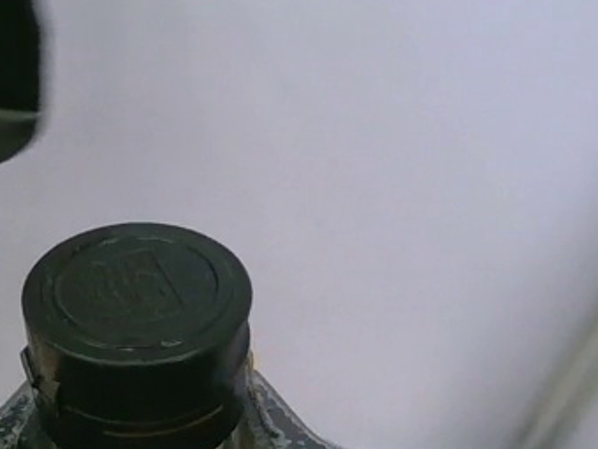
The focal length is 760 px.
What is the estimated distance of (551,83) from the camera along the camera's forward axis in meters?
0.543

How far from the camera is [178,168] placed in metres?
0.534

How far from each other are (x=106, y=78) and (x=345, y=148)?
17.2cm

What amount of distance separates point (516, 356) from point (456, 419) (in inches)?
3.43

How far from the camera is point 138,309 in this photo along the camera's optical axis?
0.317 ft

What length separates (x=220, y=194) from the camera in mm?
552

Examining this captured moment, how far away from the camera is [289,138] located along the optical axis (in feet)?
1.757

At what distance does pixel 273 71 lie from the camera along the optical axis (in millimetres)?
506

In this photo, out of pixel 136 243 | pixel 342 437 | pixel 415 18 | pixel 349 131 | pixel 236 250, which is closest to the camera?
pixel 136 243

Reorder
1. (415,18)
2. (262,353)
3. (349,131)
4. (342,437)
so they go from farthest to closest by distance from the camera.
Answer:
(342,437) > (262,353) > (349,131) > (415,18)

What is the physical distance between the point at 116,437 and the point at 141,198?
45.7 centimetres

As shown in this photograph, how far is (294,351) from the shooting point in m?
0.651

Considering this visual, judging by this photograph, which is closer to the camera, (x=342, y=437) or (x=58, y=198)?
(x=58, y=198)

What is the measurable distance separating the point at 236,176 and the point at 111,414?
0.455 m

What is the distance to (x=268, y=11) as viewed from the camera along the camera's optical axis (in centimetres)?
48.3

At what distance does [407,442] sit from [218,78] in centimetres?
41.6

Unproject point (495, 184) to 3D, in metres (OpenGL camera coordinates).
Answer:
(0.139, 0.028, -0.584)

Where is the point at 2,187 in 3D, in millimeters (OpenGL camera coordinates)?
(-210, 27, -519)

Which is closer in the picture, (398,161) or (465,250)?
(398,161)

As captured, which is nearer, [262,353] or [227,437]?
[227,437]

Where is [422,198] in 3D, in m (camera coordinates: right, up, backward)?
(0.088, 0.018, -0.581)

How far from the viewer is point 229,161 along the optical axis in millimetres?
537

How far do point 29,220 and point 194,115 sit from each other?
14.6 centimetres
